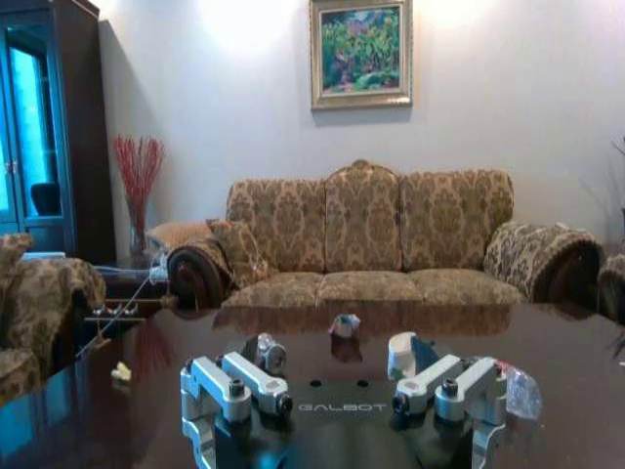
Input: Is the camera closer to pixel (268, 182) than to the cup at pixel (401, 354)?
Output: No
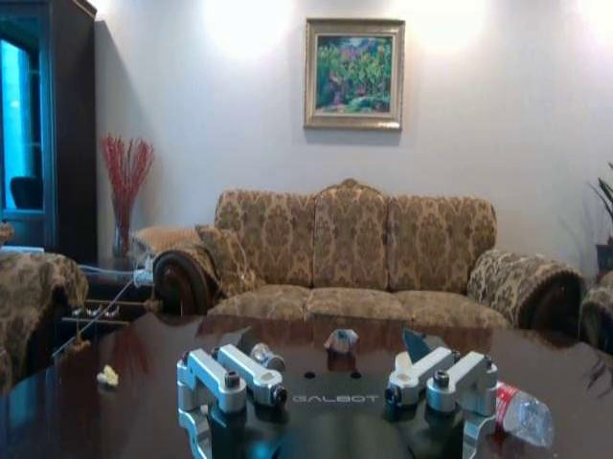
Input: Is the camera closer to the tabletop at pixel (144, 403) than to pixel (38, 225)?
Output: Yes
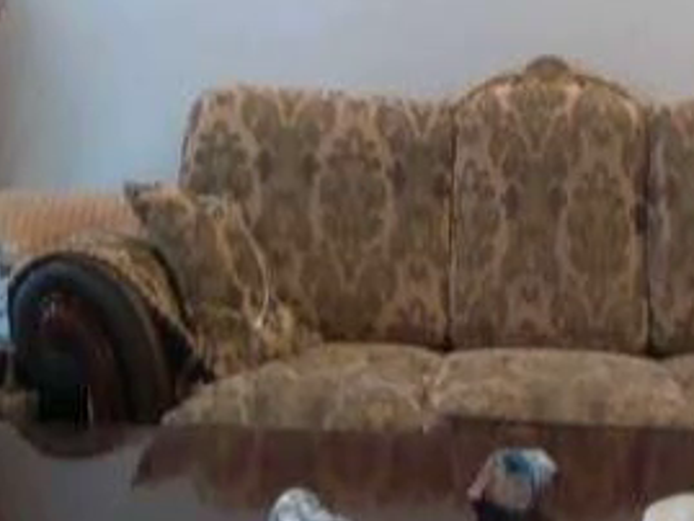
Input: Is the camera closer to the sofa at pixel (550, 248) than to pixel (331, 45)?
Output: Yes
